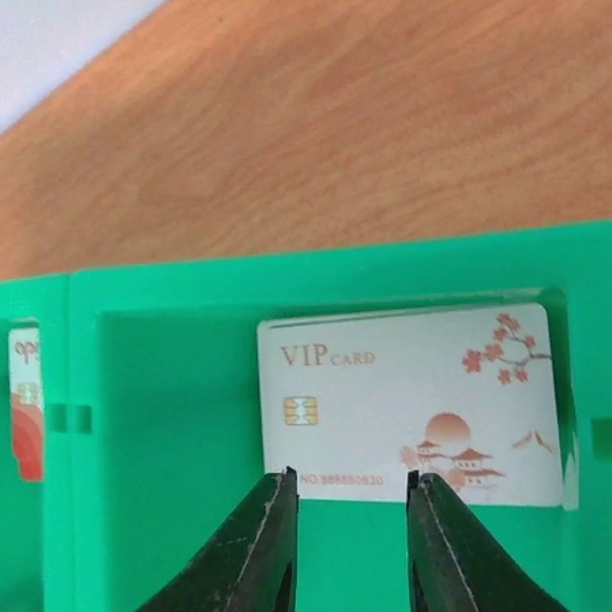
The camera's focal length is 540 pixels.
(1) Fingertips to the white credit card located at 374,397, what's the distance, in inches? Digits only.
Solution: 2.7
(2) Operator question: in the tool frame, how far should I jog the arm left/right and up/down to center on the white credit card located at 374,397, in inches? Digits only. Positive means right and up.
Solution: (0.3, -0.9)
